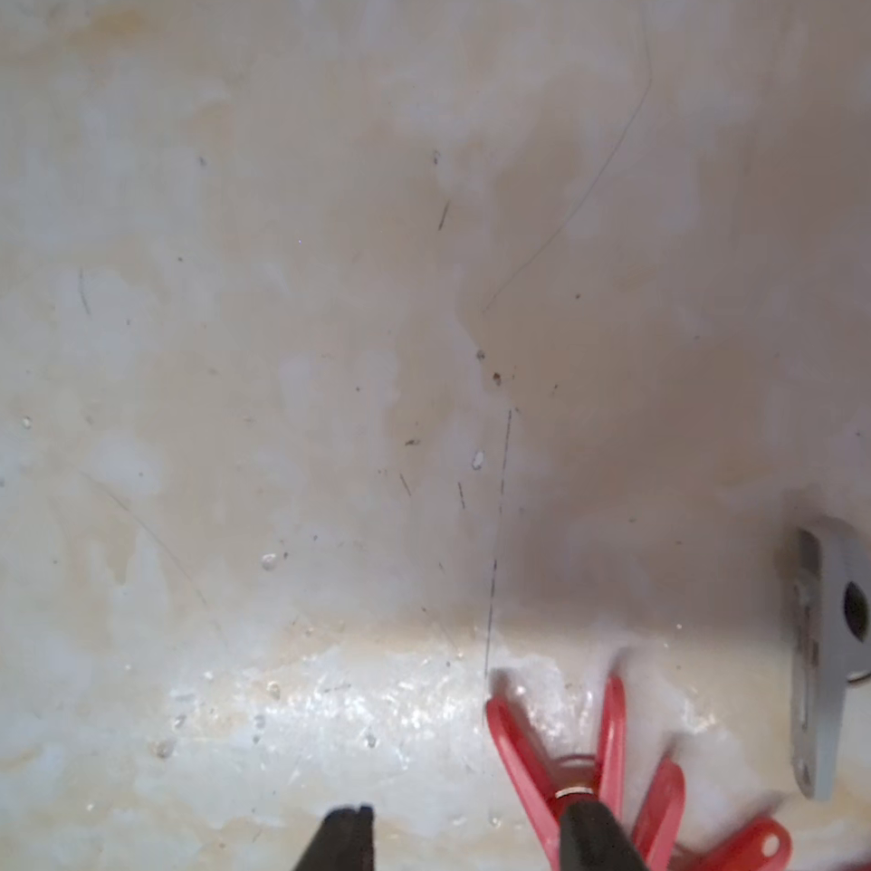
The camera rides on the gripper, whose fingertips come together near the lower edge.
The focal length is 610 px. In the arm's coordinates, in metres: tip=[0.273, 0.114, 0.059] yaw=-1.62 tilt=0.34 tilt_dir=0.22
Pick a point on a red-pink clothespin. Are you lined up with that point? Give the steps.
Red-pink clothespin: at (612, 750)
Where the gripper would land: (499, 715)
Offset right in the image ≈ 0.026 m
Offset up in the image ≈ -0.007 m
Image right, in the arm's axes = (cos(yaw), sin(yaw)) = (cos(-1.62), sin(-1.62)) = (-0.049, -0.999)
Image up, in the arm's axes = (-sin(yaw), cos(yaw)) = (0.999, -0.049)
Move = offset right × image right + offset up × image up = 0.026 × (-0.049, -0.999) + (-0.007) × (0.999, -0.049) = (-0.008, -0.026) m
New position = tip + move = (0.273, 0.114) + (-0.008, -0.026) = (0.265, 0.088) m
Length of the move = √((-0.008)² + (-0.026)²) = 0.027 m
Lined up (within 0.02 m)? 0.027 ≥ 0.02, so no
